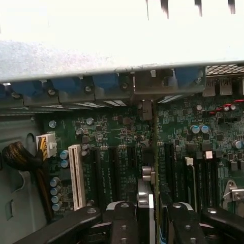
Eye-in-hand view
Query: With pixel (x=54, y=99) as zero, what's the depth of the motherboard at (x=238, y=127), in centimetres? A rough figure will do. Answer in a sentence.
Result: The motherboard at (x=238, y=127) is farther by 10 centimeters.
Query: I need to know which is nearer the camera, pixel (x=88, y=26) or pixel (x=14, y=134). Tell me briefly.
Result: Pixel (x=88, y=26).
Query: i need the depth for pixel (x=159, y=29)
Give it in centimetres. A rough figure will do. Answer in a sentence.
Result: I'd say 7 centimeters.
Query: Find the distance between pixel (x=214, y=164) and the camera. Give it in centimetres. A rough figure will do. Answer in a sentence.
Result: That's 21 centimeters.
Query: please estimate depth for pixel (x=180, y=193)
Give it in centimetres. A rough figure will do. Answer in a sentence.
Result: The depth is 22 centimeters.
Query: What is the distance between pixel (x=159, y=29) and the motherboard at (x=238, y=127), measured point to point, in centimetres? A rough figure will do. Tell me briefly.
Result: About 19 centimeters, straight-line.
Query: Range to pixel (x=25, y=197), in centimetres? A rough figure will do. Tell me briefly.
Result: Close to 20 centimeters.
